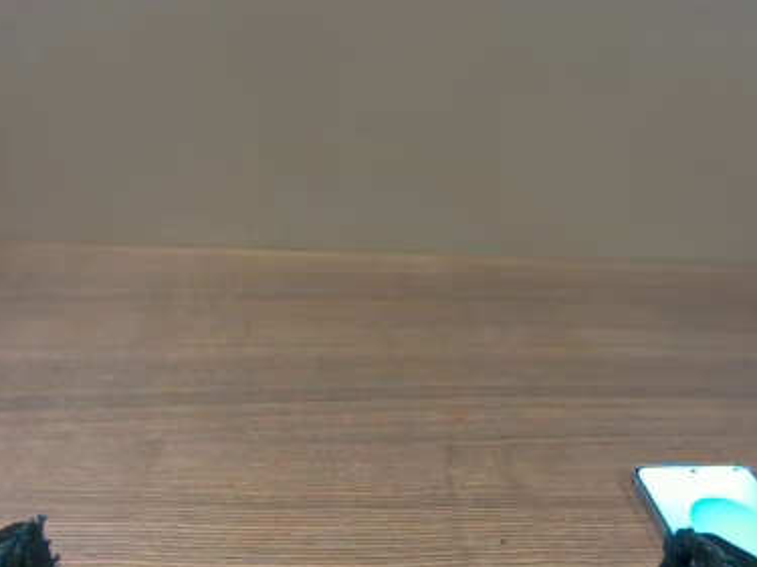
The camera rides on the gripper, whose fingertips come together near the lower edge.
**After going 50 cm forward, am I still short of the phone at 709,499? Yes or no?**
No

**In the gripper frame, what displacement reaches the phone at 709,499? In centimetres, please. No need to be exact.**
Right by 18 cm, down by 16 cm, forward by 21 cm

